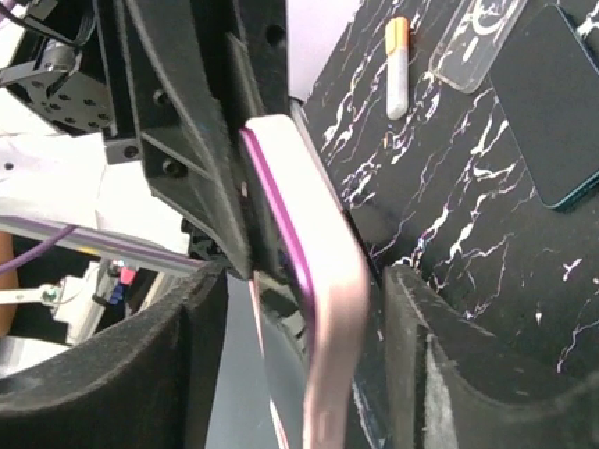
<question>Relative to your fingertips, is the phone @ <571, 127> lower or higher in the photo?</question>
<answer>higher</answer>
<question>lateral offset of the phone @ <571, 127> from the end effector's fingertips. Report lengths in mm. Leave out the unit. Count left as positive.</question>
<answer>-158</answer>
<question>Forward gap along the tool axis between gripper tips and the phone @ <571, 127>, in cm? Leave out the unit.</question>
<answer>19.2</answer>
